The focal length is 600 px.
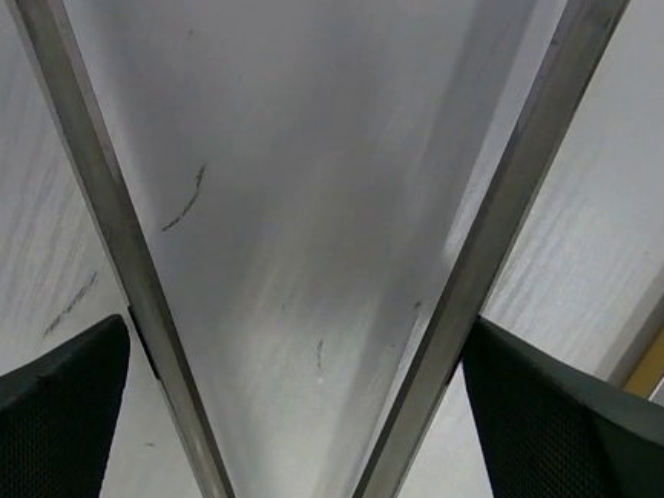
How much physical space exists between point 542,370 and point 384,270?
5.3cm

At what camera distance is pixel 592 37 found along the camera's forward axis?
0.136 metres

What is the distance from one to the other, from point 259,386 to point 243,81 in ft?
0.263

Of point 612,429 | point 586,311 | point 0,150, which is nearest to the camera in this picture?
point 612,429

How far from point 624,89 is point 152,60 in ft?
0.350

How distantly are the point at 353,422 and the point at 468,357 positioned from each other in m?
0.041

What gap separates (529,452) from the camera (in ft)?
0.355

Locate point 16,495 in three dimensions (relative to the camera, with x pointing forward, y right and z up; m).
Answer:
(0.088, -0.048, -0.037)

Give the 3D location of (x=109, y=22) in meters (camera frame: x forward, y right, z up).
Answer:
(0.127, -0.047, 0.048)

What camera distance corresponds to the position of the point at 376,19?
131 mm

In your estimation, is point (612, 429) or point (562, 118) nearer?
point (612, 429)

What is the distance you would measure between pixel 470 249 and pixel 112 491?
124 mm

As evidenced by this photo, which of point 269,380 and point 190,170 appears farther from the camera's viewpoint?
point 269,380

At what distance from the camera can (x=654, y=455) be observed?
7.2 cm

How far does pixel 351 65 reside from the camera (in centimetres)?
13.4

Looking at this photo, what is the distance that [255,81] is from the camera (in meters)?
0.134

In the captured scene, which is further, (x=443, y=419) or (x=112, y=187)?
(x=443, y=419)

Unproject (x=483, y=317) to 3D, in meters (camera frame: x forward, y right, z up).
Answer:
(0.148, 0.037, -0.017)

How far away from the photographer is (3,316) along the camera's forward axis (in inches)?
5.88

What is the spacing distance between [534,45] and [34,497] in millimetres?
133

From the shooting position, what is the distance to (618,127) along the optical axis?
144 millimetres

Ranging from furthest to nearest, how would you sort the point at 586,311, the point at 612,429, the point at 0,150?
the point at 586,311, the point at 0,150, the point at 612,429

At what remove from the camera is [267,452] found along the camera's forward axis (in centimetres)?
17.1
